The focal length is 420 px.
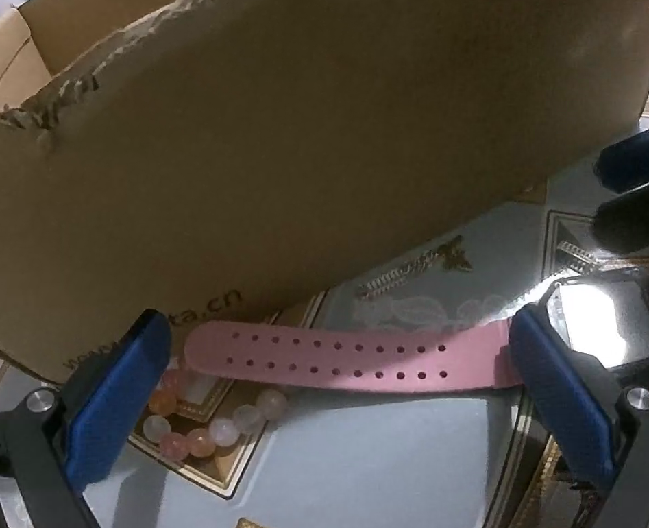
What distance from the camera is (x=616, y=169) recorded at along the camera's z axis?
4.70 inches

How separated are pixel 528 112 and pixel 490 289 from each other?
0.061 metres

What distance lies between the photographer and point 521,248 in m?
0.144

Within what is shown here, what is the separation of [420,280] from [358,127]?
0.220ft

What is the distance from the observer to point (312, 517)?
4.39 inches

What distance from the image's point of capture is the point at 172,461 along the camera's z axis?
0.129 metres

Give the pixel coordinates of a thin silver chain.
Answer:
[406, 276]

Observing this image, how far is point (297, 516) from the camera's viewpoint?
11.2 cm

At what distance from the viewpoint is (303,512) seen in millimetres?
113

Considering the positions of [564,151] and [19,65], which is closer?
[564,151]

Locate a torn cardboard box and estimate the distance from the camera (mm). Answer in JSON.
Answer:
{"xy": [283, 144], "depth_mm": 95}

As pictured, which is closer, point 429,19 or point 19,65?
point 429,19

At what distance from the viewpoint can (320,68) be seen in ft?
0.270

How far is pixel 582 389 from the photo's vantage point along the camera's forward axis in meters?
0.071

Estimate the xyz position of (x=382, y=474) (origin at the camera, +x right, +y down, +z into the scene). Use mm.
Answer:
(16, 64, 114)

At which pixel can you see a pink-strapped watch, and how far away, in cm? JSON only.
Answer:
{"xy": [337, 356], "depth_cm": 12.9}

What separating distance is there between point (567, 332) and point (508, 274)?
4.1 cm

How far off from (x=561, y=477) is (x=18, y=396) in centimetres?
21.9

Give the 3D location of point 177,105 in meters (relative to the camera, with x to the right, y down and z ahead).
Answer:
(-0.030, -0.031, 0.077)

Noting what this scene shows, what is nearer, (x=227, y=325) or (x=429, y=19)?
(x=429, y=19)
